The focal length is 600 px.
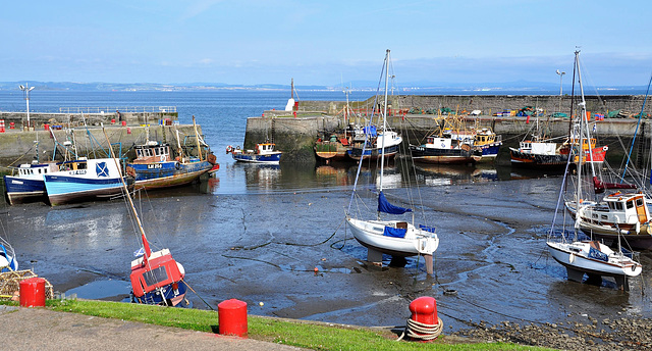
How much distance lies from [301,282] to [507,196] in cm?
1988

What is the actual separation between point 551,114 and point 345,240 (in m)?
41.2

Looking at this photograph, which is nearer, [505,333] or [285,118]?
[505,333]

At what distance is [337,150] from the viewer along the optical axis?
171ft

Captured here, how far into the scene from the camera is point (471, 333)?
14.9m

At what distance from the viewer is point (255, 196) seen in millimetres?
36281

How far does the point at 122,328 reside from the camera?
12.0 meters

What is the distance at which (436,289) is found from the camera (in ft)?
61.8

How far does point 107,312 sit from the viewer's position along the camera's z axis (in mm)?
12984

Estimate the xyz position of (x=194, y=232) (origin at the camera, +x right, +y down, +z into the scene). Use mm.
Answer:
(-5949, 2549, 26969)

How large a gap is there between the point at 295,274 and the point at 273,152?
3091 centimetres

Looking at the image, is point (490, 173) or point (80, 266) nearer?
point (80, 266)

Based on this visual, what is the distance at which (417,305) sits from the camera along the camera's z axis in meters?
11.9

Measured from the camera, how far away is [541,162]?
46219 millimetres

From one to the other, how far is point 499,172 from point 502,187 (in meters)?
7.56

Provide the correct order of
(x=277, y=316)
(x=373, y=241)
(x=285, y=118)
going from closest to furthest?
(x=277, y=316) → (x=373, y=241) → (x=285, y=118)

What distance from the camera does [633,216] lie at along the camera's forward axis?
2244cm

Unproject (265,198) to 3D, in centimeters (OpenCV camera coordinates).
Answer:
(-360, 136, 3550)

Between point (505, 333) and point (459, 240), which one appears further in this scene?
point (459, 240)

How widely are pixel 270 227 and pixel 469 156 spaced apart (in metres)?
26.7

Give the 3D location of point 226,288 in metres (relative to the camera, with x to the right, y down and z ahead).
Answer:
(-3.17, 3.60, 19.11)

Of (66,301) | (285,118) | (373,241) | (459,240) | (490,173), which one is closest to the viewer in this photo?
(66,301)

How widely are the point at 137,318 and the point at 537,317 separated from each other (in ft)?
34.2
